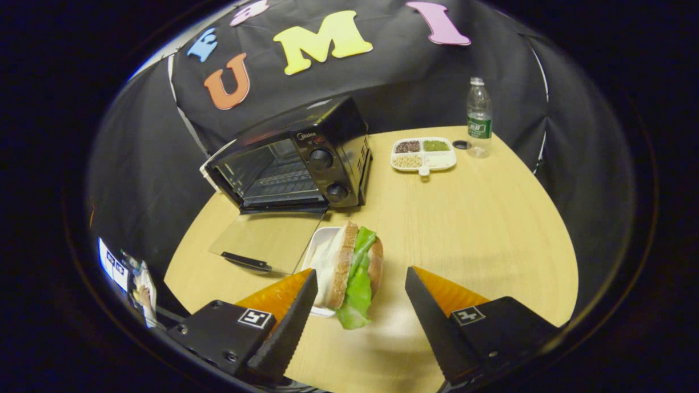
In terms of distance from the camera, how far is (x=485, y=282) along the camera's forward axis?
0.159m

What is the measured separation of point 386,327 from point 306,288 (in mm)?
143

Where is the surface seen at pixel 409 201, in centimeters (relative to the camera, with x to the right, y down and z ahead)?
(10.3, 1.0, 30.9)

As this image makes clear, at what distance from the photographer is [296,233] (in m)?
0.339

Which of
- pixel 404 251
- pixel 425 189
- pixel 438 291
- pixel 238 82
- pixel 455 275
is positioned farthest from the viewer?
pixel 238 82

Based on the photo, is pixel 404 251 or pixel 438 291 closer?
pixel 438 291

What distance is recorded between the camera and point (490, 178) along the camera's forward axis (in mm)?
277

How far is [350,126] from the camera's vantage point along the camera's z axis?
0.323 m

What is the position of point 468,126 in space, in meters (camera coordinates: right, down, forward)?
(0.249, -0.171, 0.302)

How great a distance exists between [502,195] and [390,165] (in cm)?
25.1

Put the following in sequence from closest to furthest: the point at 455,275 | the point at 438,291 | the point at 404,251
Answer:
the point at 438,291, the point at 455,275, the point at 404,251

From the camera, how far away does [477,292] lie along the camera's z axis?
155 millimetres

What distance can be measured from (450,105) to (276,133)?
0.529 meters

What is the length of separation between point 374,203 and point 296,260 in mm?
182

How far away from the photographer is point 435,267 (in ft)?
0.677

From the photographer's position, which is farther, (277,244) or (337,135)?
(277,244)

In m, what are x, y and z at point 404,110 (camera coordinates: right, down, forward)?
(0.175, -0.318, 0.518)

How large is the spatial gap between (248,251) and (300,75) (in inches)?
25.20

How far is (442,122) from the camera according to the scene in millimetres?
510

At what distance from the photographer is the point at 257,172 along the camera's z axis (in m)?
0.473

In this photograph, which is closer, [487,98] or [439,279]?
[439,279]

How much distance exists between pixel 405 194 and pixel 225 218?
0.532m

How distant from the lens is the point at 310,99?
0.560 meters
